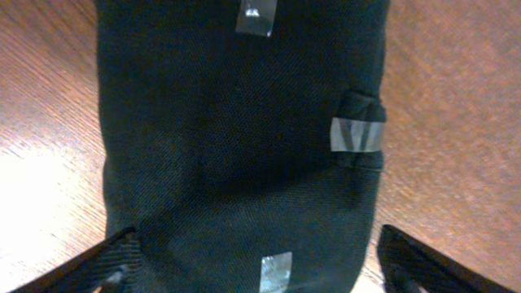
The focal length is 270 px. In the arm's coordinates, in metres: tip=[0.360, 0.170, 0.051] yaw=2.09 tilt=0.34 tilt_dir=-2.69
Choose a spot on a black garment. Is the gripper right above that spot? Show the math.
Black garment: pixel (234, 190)
Where the gripper would land: (259, 240)
Offset right in the image ≈ -0.009 m
Offset up in the image ≈ 0.019 m
Image right, in the arm's axes = (cos(yaw), sin(yaw)) = (cos(2.09), sin(2.09)) = (-0.496, 0.868)
Image up, in the arm's axes = (-sin(yaw), cos(yaw)) = (-0.868, -0.496)
Move = offset right × image right + offset up × image up = -0.009 × (-0.496, 0.868) + 0.019 × (-0.868, -0.496) = (-0.012, -0.017) m
New position = tip + move = (0.360, 0.170) + (-0.012, -0.017) = (0.348, 0.153) m
Distance to move = √((-0.012)² + (-0.017)²) = 0.021 m
Lined up (within 0.02 m)? 0.021 ≥ 0.02, so no
